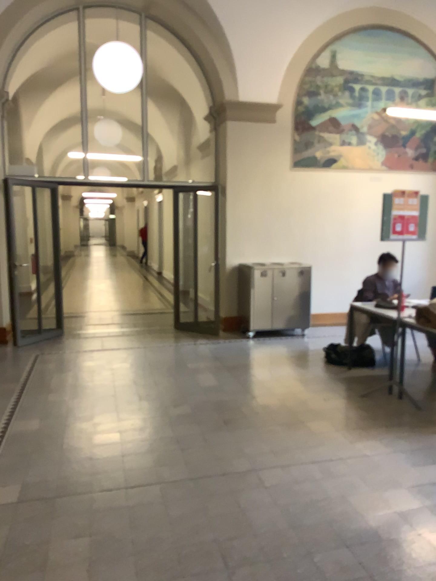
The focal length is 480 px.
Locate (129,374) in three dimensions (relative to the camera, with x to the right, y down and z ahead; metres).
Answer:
(-0.88, 0.91, 4.82)

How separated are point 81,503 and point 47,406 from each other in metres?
1.56

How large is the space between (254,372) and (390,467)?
2046mm

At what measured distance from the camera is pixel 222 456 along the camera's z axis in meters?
3.21

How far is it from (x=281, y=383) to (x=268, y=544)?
235cm

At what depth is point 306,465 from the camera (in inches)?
121

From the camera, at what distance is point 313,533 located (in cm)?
241

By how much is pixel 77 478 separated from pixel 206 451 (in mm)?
858

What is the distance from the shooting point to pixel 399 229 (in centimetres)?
404

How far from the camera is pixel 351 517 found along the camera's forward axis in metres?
2.53

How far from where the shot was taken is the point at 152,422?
3.74m

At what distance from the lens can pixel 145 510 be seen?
8.51ft

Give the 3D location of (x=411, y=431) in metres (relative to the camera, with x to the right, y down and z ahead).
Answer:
(1.45, 1.10, 3.59)

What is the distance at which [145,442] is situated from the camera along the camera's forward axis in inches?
134

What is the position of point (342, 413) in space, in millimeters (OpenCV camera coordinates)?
(1030, 1056, 3928)

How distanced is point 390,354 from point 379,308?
0.49 meters

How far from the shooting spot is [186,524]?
2.48 m
